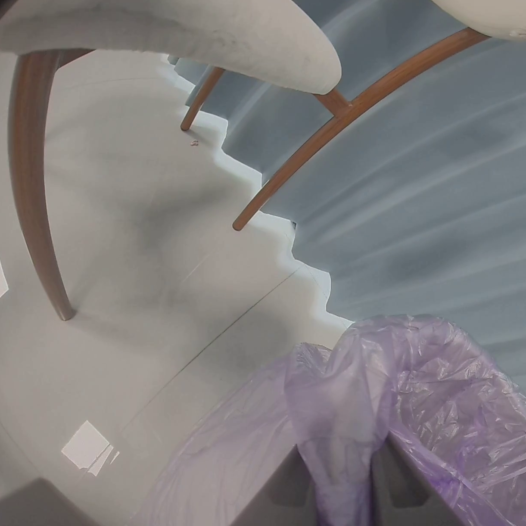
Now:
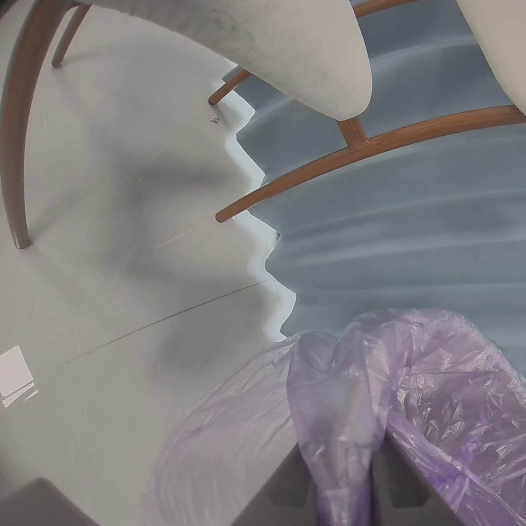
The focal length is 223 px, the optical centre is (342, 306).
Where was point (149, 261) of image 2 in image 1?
[190, 287]
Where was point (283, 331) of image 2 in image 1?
[329, 310]
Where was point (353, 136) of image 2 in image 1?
[335, 105]
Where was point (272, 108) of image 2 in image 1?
[243, 112]
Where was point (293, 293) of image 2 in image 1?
[326, 272]
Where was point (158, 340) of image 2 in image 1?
[223, 353]
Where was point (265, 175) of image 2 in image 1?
[262, 174]
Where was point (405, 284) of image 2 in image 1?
[429, 226]
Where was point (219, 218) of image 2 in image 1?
[237, 227]
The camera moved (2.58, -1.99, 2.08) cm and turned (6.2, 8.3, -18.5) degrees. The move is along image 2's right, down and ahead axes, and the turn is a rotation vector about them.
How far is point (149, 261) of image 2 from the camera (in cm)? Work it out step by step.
In image 1: (190, 287)
Lens distortion: too large to triangulate
Depth ≈ 34.2 cm
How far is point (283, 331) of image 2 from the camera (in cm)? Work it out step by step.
In image 1: (329, 310)
Lens distortion: small
With the camera's turn undone = (329, 310) rotated by (-6.2, -8.3, 18.5) degrees = (292, 324)
Disparity in x = 292 - 283 = 9 px, too small to triangulate
Depth ≈ 61.2 cm
